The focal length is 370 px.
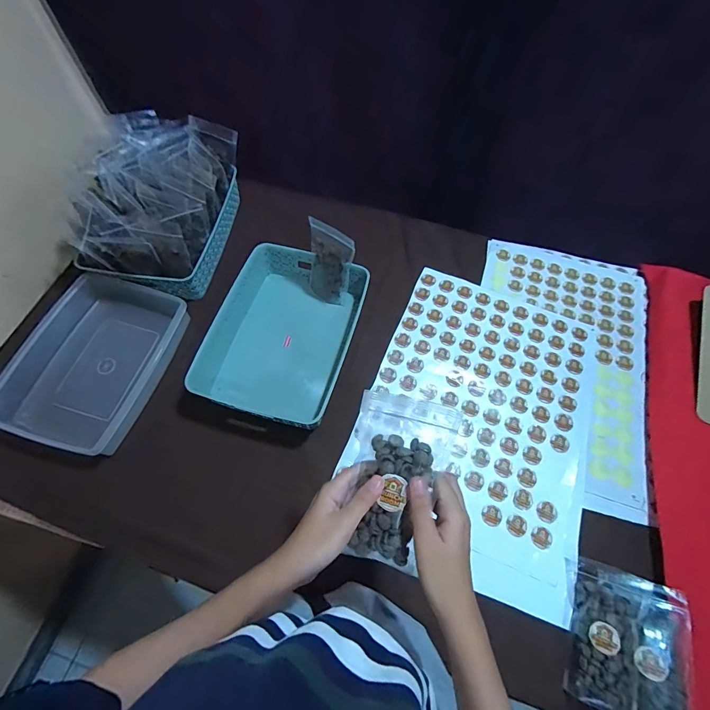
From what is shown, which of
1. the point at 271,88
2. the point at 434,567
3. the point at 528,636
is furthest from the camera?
the point at 271,88

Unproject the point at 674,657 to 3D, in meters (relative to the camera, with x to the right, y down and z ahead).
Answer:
(0.412, 0.390, 0.480)

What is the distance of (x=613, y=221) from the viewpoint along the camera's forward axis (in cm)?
74.3

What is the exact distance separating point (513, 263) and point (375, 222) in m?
0.320

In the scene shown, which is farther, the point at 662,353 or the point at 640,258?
the point at 640,258

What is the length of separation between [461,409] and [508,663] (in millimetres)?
433

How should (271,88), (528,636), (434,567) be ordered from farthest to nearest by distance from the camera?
(271,88), (528,636), (434,567)

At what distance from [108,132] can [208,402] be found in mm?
580

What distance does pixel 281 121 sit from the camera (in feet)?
2.505

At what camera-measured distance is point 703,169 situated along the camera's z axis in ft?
2.054

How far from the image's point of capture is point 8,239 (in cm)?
70.1

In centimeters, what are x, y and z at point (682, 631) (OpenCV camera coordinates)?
(42.4, 35.9, 48.4)

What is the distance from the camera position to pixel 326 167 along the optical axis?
2.728 ft

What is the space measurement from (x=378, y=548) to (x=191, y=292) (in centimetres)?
57.6

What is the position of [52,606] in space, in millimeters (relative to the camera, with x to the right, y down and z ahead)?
(-877, 729, 1081)

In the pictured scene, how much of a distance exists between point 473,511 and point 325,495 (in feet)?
1.097

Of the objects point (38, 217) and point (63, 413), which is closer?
point (63, 413)

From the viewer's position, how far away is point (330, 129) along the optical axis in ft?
2.582

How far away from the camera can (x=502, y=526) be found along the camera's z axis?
0.577m

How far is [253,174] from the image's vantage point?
2.676 ft

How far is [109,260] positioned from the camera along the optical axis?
2.182 ft

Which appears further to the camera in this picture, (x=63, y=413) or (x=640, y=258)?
(x=640, y=258)

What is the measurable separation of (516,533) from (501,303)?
1.380 ft
